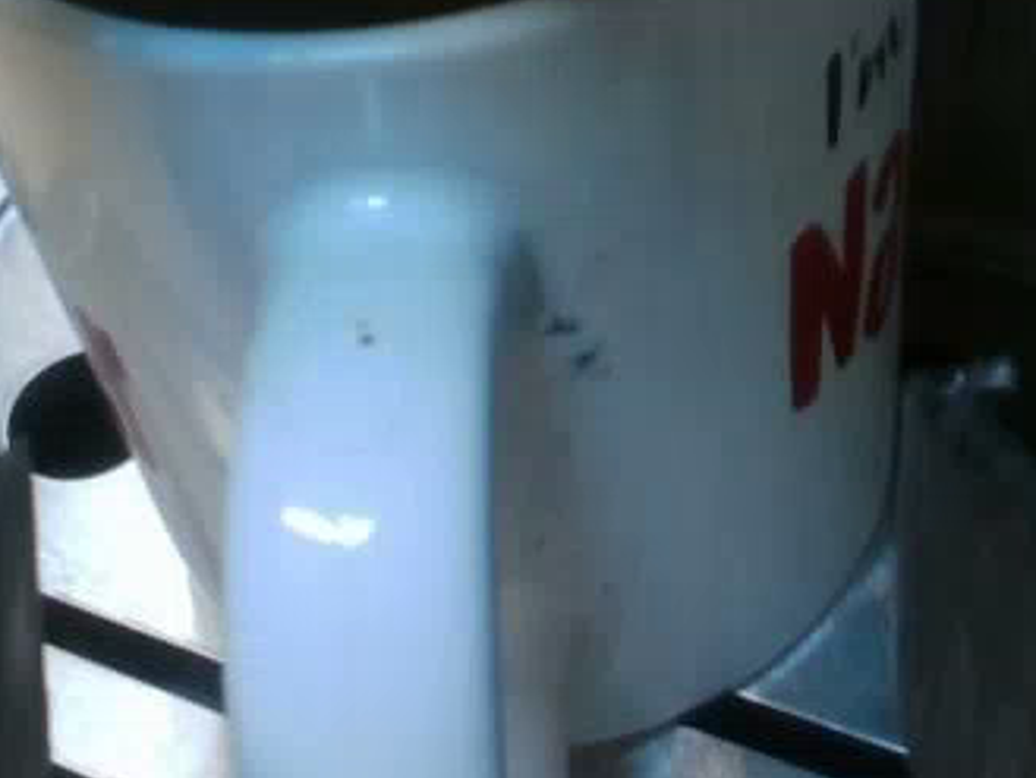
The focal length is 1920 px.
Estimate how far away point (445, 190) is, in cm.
12.6
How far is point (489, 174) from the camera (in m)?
0.126
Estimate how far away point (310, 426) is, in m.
0.115
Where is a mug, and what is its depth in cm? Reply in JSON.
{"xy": [429, 39], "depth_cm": 11.9}
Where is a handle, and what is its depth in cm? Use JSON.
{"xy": [395, 700], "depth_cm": 11.0}
